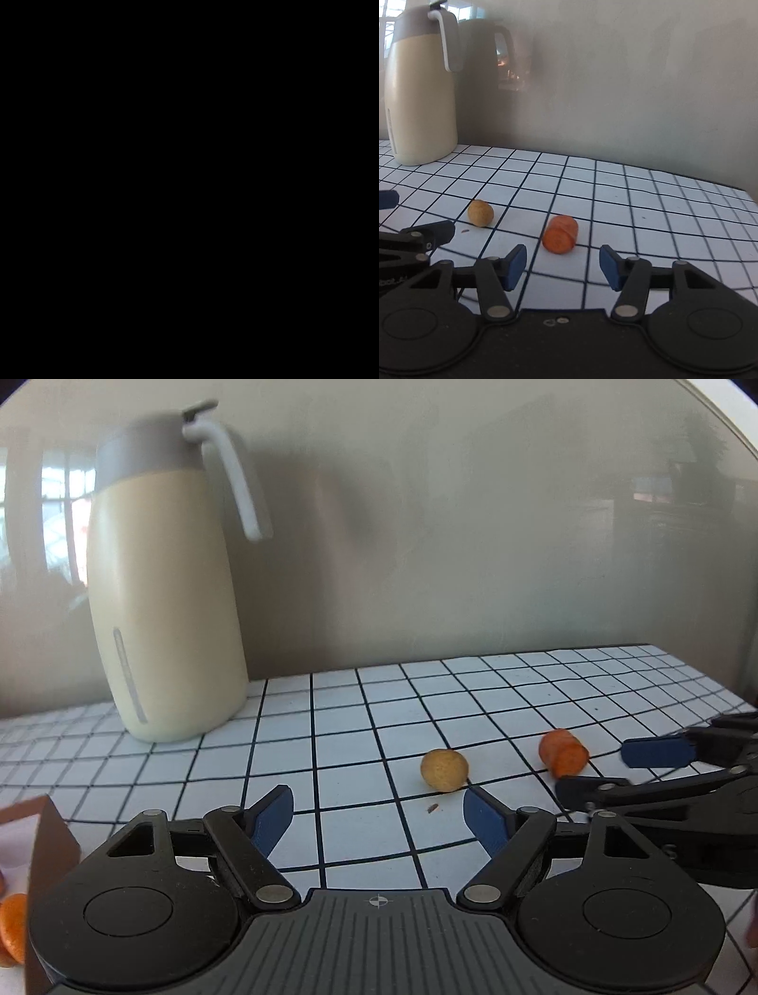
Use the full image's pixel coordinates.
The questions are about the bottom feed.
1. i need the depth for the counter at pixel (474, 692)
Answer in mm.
Roughly 315 millimeters.
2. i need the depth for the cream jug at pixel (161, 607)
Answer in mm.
Roughly 213 millimeters.
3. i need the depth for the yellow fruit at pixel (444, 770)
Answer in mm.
Roughly 195 millimeters.
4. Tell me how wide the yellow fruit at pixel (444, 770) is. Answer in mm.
Roughly 28 millimeters.
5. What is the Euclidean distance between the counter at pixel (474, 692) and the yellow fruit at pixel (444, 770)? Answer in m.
Roughly 0.139 meters.
